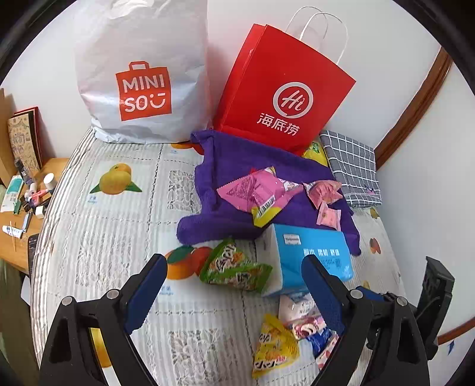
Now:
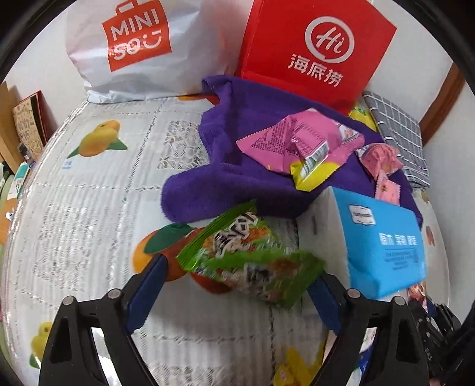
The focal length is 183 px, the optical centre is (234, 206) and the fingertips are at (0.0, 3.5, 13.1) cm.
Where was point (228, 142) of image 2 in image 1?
[214, 196]
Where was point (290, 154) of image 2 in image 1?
[251, 201]
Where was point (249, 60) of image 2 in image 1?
[227, 117]
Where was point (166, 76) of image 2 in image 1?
[164, 129]
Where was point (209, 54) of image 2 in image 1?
[199, 114]
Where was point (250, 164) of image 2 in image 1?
[226, 207]
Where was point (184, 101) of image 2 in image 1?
[177, 150]
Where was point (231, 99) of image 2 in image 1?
[213, 156]
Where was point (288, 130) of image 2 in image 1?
[251, 185]
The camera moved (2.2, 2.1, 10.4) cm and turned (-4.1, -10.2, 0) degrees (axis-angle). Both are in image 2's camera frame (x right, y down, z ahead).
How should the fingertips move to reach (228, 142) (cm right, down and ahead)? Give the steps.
Match in image 1: (214, 196)
Lens distortion: small
Corrected for the turn = (214, 196) rotated by (4.1, 10.2, 0) degrees = (247, 183)
Disparity in y = 183 - 142 = 41 px
Pixels from centre = 183 - 206 = -23 px
Depth = (focal length × move down - pixels from centre × move ahead) / disparity = (183 × 2.1 - (-23) × 10.4) / 41 = (384.3 - (-239.2)) / 41 = 623.5 / 41 = 15.2 cm
Right of the camera ≈ -0.5 cm
Down from the camera ≈ -5.5 cm
Offset = (right, down, depth) - fingertips = (-0.5, -5.5, 15.2) - (0.0, 3.5, 13.1) = (-0.5, -9.0, 2.1) cm
Between the fingers? no
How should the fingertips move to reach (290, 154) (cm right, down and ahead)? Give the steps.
Match in image 1: (251, 201)
Lens distortion: too large to triangulate
Depth ≈ 15.4 cm
Right of the camera ≈ 5.0 cm
Down from the camera ≈ -4.6 cm
Offset = (right, down, depth) - fingertips = (5.0, -4.6, 15.4) - (0.0, 3.5, 13.1) = (5.0, -8.1, 2.3) cm
Between the fingers? no
